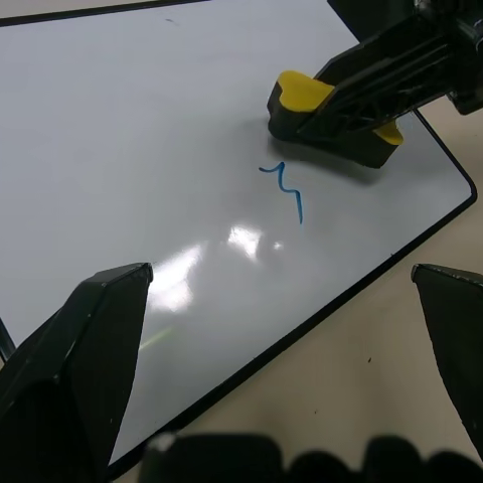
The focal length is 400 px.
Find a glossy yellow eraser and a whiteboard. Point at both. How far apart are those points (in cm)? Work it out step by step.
Glossy yellow eraser: pixel (304, 95), depth ≈ 19.0 cm
Whiteboard: pixel (111, 152), depth ≈ 18.0 cm
Offset across the image ≈ 9.4 cm
Depth offset = 19.0 - 18.0 = 1.0 cm
Straight-line distance = √(offset across the image² + depth offset²) = √(9.4² + 1.0²) = 9.5 cm
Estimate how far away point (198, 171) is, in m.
0.19
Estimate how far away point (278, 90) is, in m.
0.19
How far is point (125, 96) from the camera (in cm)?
19.6
